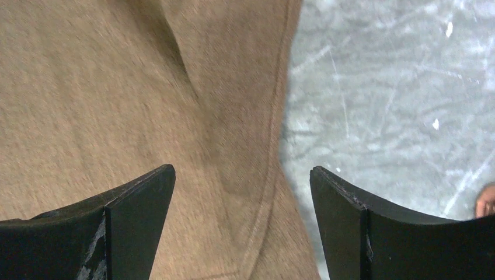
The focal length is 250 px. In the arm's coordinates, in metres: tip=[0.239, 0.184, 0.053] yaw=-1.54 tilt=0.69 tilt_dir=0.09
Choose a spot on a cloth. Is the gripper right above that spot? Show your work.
Cloth: pixel (143, 83)
Going straight down, the gripper lands at: (244, 162)
Offset right in the image ≈ -0.075 m
Offset up in the image ≈ 0.051 m
Image right, in the arm's axes = (cos(yaw), sin(yaw)) = (cos(-1.54), sin(-1.54)) = (0.031, -1.000)
Image up, in the arm's axes = (-sin(yaw), cos(yaw)) = (1.000, 0.031)
Move = offset right × image right + offset up × image up = -0.075 × (0.031, -1.000) + 0.051 × (1.000, 0.031) = (0.049, 0.077) m
New position = tip + move = (0.239, 0.184) + (0.049, 0.077) = (0.288, 0.261) m
Length of the move = √(0.049² + 0.077²) = 0.091 m
Lined up (within 0.02 m)? 0.091 ≥ 0.02, so no
